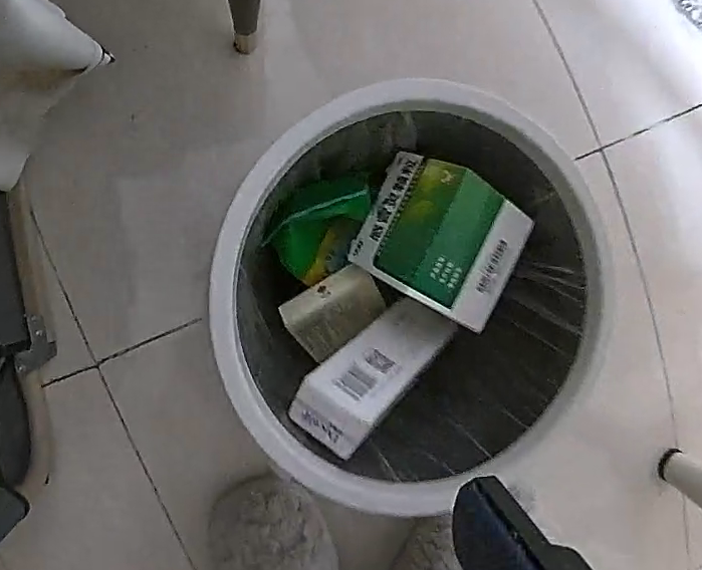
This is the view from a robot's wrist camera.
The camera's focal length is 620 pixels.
green wrapper position in the image	(x=314, y=223)
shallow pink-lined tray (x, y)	not visible
greater camera distance (the round white trash bin seen at (x=234, y=356), point (x=618, y=67))	point (x=618, y=67)
pixel of the small pale box	(x=325, y=310)
